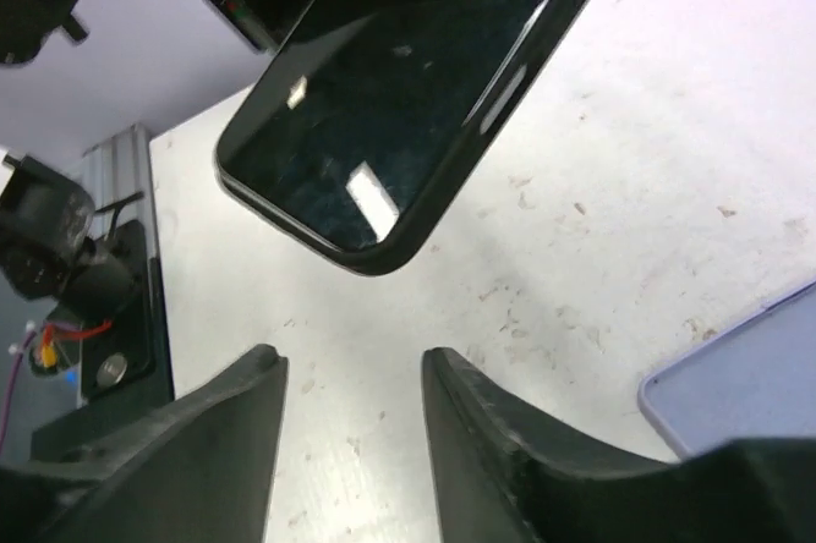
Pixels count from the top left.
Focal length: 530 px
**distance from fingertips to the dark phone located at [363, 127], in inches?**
2.4

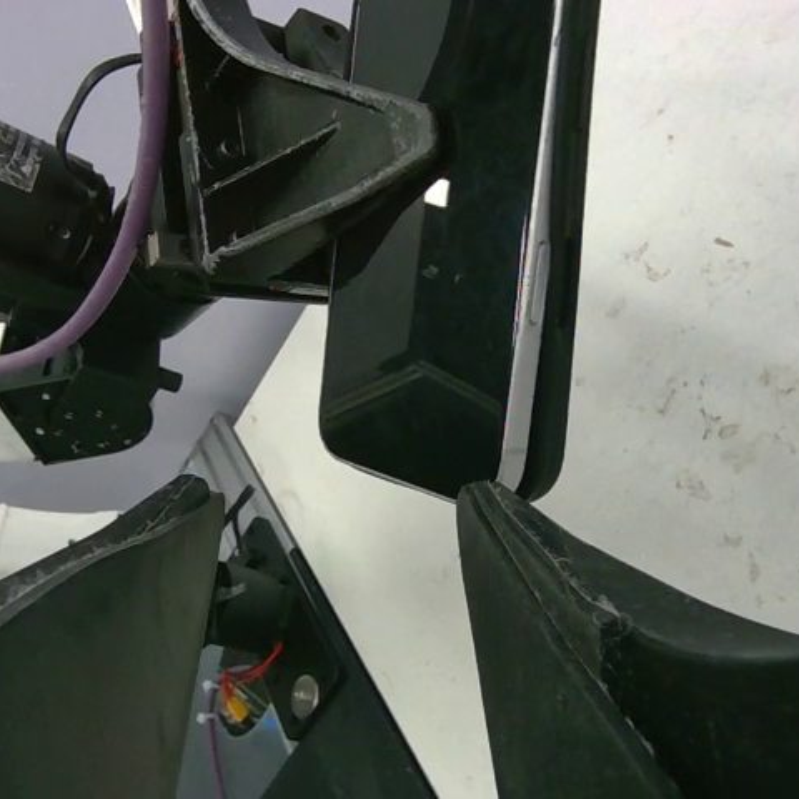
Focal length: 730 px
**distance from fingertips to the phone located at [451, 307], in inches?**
2.0

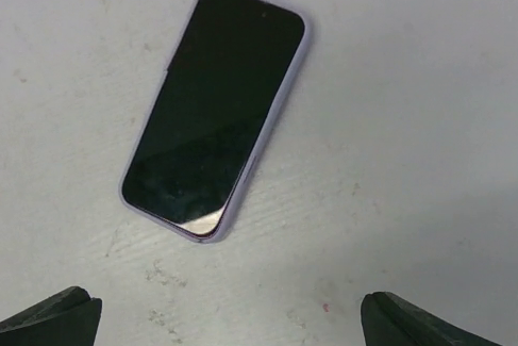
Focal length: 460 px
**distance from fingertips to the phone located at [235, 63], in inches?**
7.0

